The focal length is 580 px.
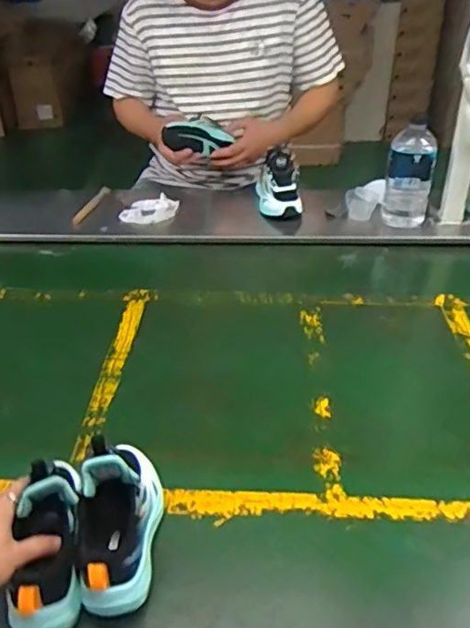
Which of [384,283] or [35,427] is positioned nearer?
[35,427]

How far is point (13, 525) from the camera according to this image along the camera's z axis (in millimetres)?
541

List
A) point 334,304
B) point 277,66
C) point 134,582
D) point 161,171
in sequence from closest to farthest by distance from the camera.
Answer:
point 134,582
point 334,304
point 277,66
point 161,171

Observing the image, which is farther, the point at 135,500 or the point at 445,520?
the point at 445,520

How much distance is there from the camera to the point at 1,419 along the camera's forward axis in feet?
2.419

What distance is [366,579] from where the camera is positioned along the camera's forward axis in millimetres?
601

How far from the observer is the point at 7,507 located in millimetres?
542

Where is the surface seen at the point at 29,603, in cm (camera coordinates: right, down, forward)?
(-18.2, 25.5, 50.6)

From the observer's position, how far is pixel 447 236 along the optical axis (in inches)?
46.09

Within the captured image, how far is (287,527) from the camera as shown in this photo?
0.642 meters

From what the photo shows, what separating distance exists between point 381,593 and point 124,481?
0.906ft

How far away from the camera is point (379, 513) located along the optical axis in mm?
655

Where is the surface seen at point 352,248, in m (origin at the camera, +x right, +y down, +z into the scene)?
(0.229, -0.131, 1.152)

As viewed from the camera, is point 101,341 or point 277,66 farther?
point 277,66

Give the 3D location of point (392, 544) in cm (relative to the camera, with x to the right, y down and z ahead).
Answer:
(16.2, 23.9, 62.7)

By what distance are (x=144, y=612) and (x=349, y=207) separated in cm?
87.0

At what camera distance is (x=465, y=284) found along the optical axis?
3.897 ft

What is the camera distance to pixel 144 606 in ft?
1.908

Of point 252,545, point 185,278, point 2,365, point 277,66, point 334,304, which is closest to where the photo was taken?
point 252,545

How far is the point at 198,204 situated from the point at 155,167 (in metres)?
0.278

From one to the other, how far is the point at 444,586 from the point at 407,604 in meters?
0.042

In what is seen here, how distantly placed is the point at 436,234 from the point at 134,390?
69.5 centimetres

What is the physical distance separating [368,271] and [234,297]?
27.5 centimetres
